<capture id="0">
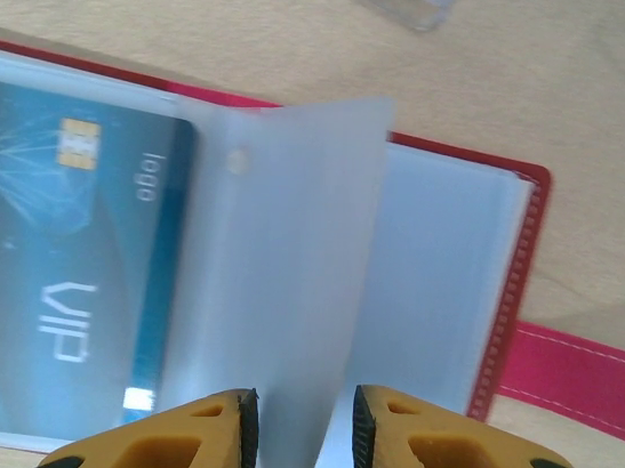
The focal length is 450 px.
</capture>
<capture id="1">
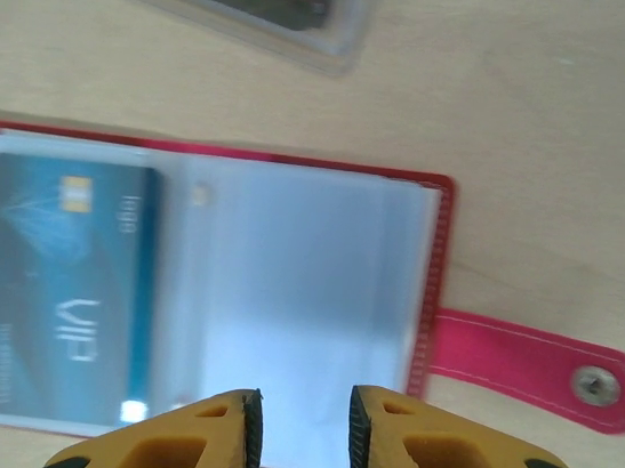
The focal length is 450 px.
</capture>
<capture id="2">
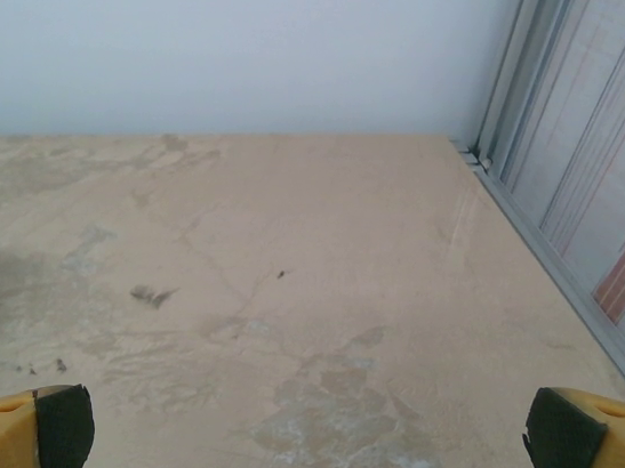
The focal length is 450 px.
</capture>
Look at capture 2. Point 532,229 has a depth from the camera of 0.48 meters.
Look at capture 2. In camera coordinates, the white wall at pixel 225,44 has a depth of 0.53 meters.
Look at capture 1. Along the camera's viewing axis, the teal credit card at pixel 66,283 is 0.14 meters out.
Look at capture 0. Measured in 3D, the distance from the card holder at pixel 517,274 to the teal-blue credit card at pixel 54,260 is 0.12 meters.
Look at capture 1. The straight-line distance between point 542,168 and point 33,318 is 0.17 meters.
